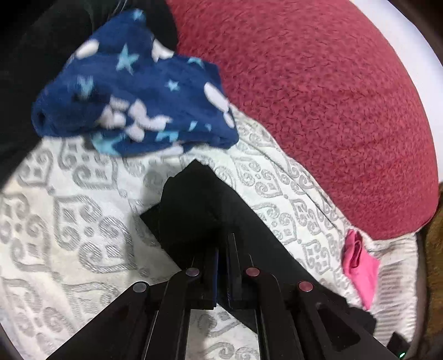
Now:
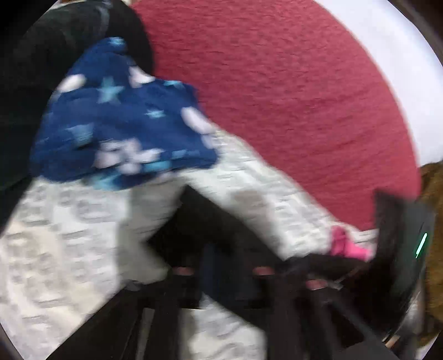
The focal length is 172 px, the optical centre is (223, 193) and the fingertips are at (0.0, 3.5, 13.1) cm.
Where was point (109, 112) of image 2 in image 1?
[123, 77]
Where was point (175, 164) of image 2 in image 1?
[187, 137]
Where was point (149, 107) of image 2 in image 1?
[166, 79]
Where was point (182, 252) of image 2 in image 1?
[179, 232]
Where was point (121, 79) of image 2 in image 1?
[137, 48]
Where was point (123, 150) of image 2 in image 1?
[131, 113]
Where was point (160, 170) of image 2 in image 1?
[169, 141]
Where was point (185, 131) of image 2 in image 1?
[204, 106]
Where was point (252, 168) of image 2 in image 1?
[271, 154]
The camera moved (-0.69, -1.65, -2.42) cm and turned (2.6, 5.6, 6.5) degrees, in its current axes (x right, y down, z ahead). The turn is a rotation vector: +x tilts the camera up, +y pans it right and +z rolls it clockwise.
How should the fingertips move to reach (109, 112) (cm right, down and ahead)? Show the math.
Match in image 1: (123, 77)
Lens distortion: too large to triangulate
Estimated depth ≈ 15.0 cm
Right of the camera ≈ -13.3 cm
Down from the camera ≈ -9.4 cm
From the fingertips = (right, down, depth) − fingertips = (-13.3, -9.4, 15.0) − (0.0, 3.5, 13.1) = (-13.3, -12.9, 1.9) cm
Would closing now pinch that exact spot? no
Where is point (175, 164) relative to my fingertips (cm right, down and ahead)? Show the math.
Match in image 1: (187, 137)
Lens distortion: too large to triangulate
Estimated depth ≈ 24.1 cm
Right of the camera ≈ -7.1 cm
Down from the camera ≈ -4.2 cm
From the fingertips = (right, down, depth) − fingertips = (-7.1, -4.2, 24.1) − (0.0, 3.5, 13.1) = (-7.1, -7.7, 11.0) cm
Would closing now pinch that exact spot? no
